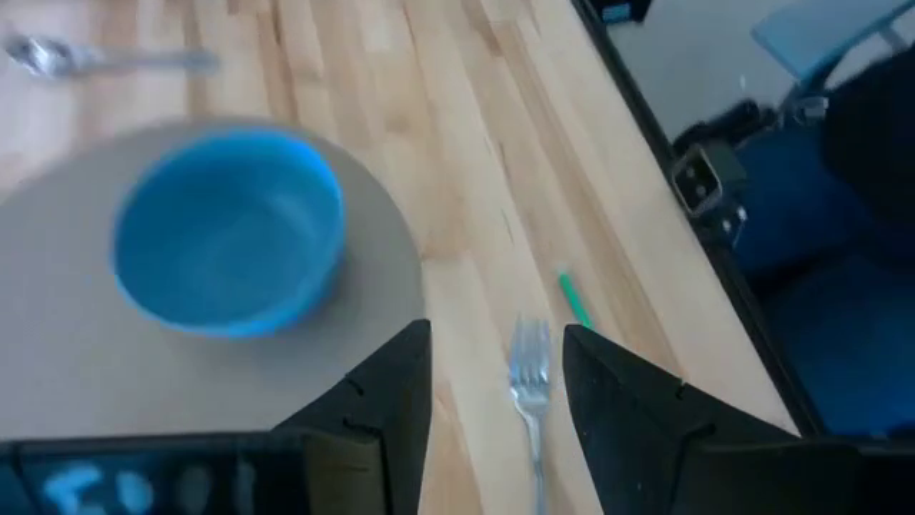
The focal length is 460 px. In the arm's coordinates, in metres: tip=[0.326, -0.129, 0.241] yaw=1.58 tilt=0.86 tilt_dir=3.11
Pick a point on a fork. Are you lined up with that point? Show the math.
Fork: pixel (529, 375)
Going straight down, the gripper lands at: (462, 459)
Error right in the image ≈ 0.049 m
Error up in the image ≈ 0.057 m
Image right, in the arm's axes = (cos(yaw), sin(yaw)) = (cos(1.58), sin(1.58)) = (-0.009, 1.000)
Image up, in the arm's axes = (-sin(yaw), cos(yaw)) = (-1.000, -0.009)
Move = error right × image right + error up × image up = 0.049 × (-0.009, 1.000) + 0.057 × (-1.000, -0.009) = (-0.057, 0.048) m
Target = tip + move = (0.326, -0.129) + (-0.057, 0.048) = (0.269, -0.081) m
Distance to move = √((-0.057)² + 0.048²) = 0.075 m
Lined up (within 0.02 m)? 0.075 ≥ 0.02, so no
